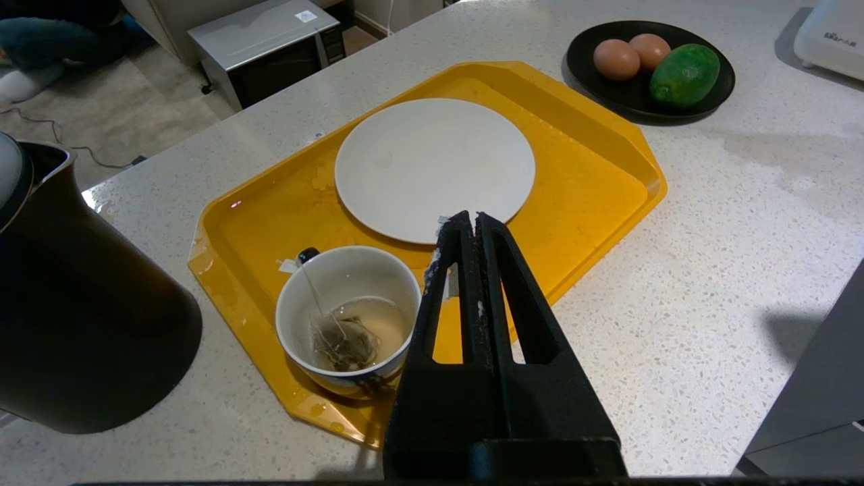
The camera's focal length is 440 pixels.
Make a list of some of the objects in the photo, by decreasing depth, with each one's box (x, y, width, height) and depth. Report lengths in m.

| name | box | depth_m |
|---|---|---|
| silver microwave oven | [188, 0, 157, 111] | 1.589 |
| brown egg | [629, 33, 41, 37] | 0.530 |
| black plate | [566, 21, 169, 102] | 0.527 |
| brown egg | [593, 39, 48, 42] | 0.526 |
| green avocado | [649, 44, 71, 64] | 0.478 |
| yellow tray | [188, 62, 479, 386] | 0.468 |
| white plate | [335, 99, 200, 145] | 0.464 |
| tea bag | [299, 265, 80, 107] | 0.315 |
| white mug | [275, 246, 146, 153] | 0.308 |
| black kettle | [0, 132, 202, 301] | 0.274 |

